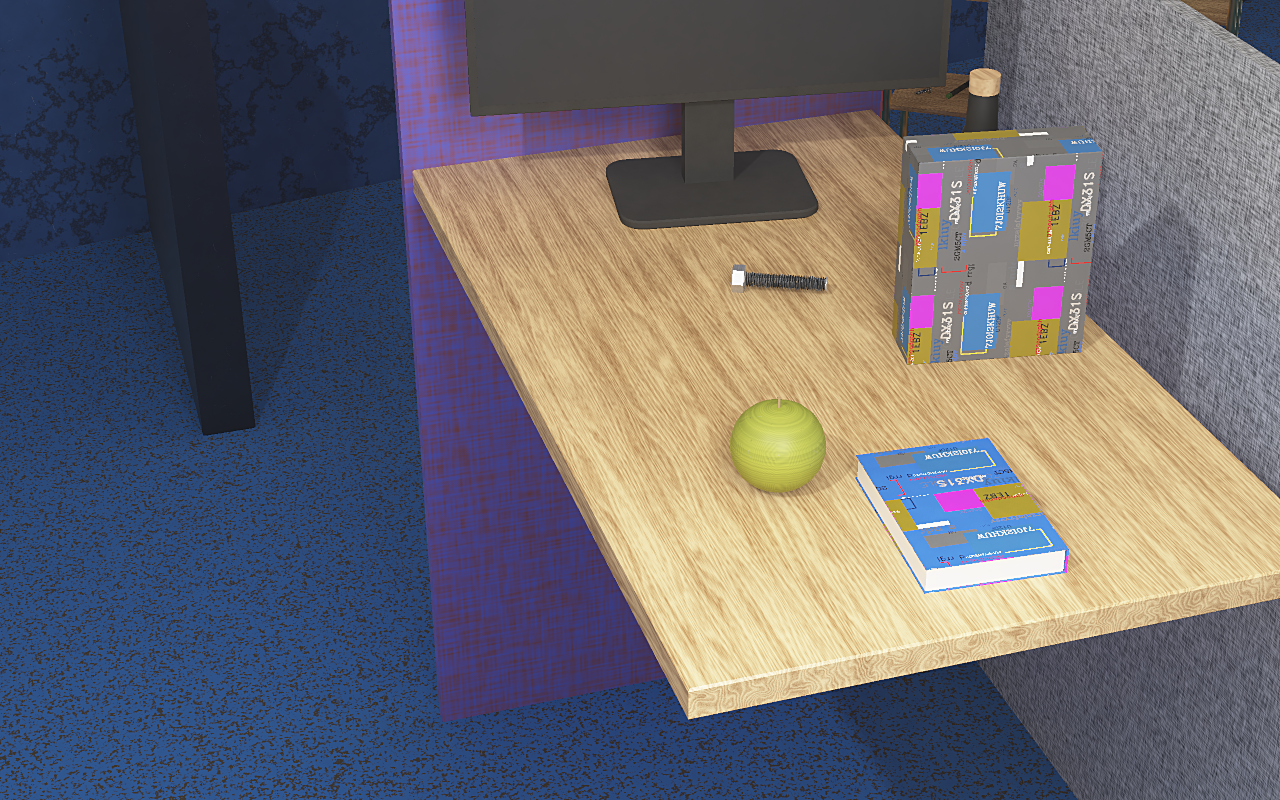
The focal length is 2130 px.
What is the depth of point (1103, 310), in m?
2.429
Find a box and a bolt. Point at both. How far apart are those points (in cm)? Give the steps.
Box: at (994, 243), depth ~ 198.9 cm
Bolt: at (773, 280), depth ~ 216.7 cm
Gap across the image ~ 19.7 cm
Depth gap = 216.7 - 198.9 = 17.8 cm
Total distance = sqrt(gap across the image**2 + depth gap**2) = sqrt(19.7**2 + 17.8**2) = 26.6 cm
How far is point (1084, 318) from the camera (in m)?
2.043
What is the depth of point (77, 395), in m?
3.612
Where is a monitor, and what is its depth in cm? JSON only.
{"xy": [702, 77], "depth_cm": 231.3}
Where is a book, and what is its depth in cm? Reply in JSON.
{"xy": [960, 515], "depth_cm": 177.5}
